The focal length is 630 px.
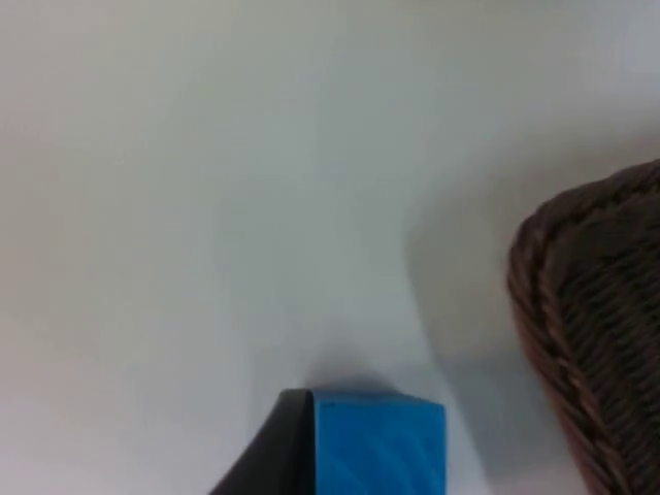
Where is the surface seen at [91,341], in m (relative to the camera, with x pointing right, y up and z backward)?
(-0.100, -0.034, -0.262)

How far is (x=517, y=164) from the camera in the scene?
0.32 meters

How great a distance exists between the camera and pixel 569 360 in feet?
0.77

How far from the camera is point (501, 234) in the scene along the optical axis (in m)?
0.31

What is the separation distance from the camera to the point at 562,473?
29.4 cm

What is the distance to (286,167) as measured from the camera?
291mm

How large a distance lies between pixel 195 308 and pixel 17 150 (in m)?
0.10

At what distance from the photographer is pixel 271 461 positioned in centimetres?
8.8

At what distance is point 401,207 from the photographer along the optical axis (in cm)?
29.9

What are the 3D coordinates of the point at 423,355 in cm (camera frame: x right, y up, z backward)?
(4.1, -4.4, -28.9)

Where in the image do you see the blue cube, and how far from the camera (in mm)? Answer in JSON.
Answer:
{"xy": [378, 442], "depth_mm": 231}

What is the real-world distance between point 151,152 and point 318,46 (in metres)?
0.09

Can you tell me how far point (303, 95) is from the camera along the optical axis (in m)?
0.30

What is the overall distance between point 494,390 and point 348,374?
0.07 meters

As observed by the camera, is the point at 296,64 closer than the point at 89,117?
No

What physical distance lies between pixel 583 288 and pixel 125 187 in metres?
0.21

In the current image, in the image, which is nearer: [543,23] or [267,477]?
[267,477]

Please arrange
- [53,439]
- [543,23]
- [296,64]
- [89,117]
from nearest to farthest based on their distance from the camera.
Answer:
[53,439], [89,117], [296,64], [543,23]
